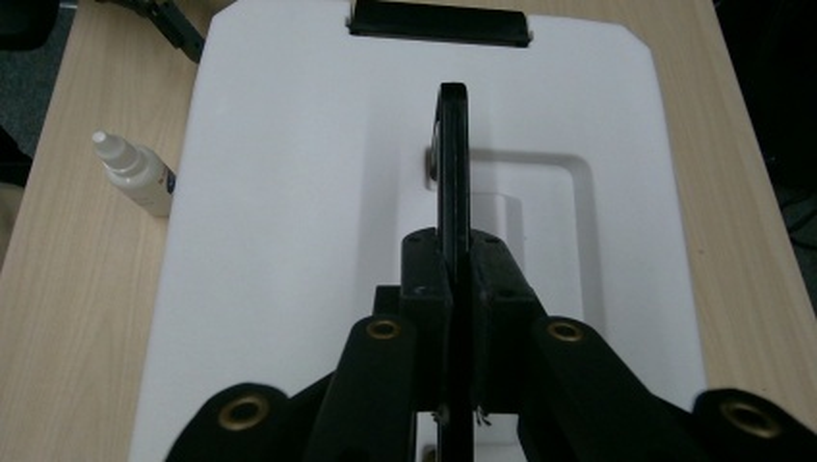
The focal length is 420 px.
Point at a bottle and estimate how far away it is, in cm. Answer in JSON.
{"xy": [137, 170], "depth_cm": 24.8}
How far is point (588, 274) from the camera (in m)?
0.13
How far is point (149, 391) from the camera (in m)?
0.10
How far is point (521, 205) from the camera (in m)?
0.14
